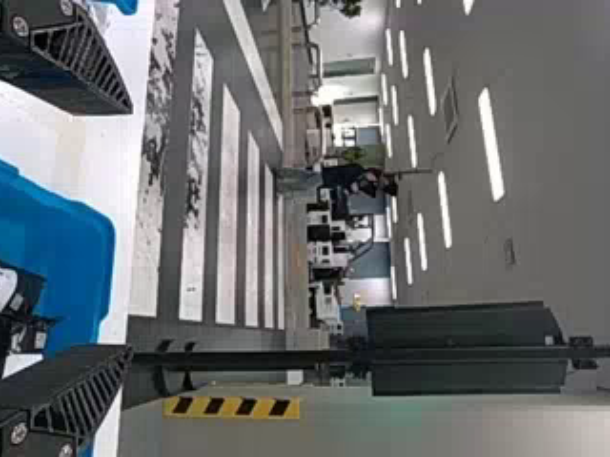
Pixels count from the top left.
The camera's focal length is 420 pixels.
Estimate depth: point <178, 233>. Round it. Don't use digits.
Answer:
two hundred sixty-eight centimetres
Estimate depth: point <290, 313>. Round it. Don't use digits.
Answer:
seven hundred seven centimetres
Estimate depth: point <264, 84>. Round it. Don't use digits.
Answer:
five hundred eighty-eight centimetres
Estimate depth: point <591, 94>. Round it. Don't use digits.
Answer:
two hundred seventy-eight centimetres
